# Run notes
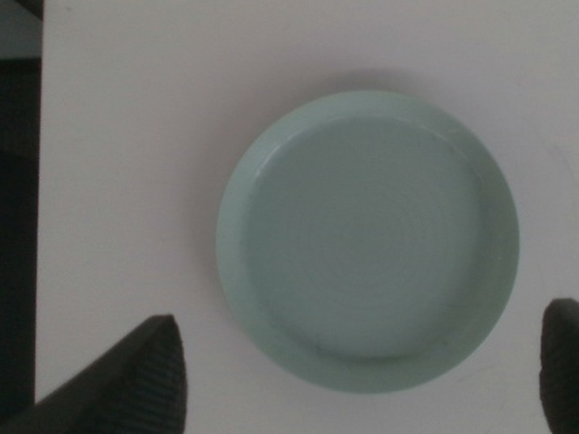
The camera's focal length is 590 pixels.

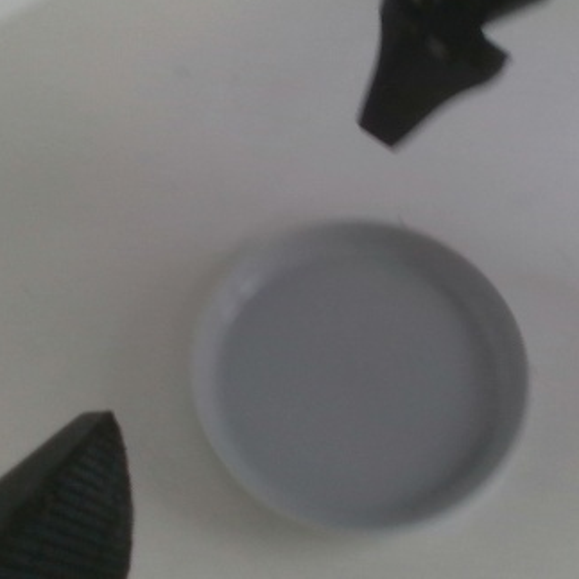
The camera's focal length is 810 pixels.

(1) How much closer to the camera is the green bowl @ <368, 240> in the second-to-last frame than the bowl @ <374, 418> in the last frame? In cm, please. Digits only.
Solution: 8.4
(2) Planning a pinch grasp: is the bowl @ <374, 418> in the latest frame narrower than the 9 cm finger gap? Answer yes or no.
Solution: no
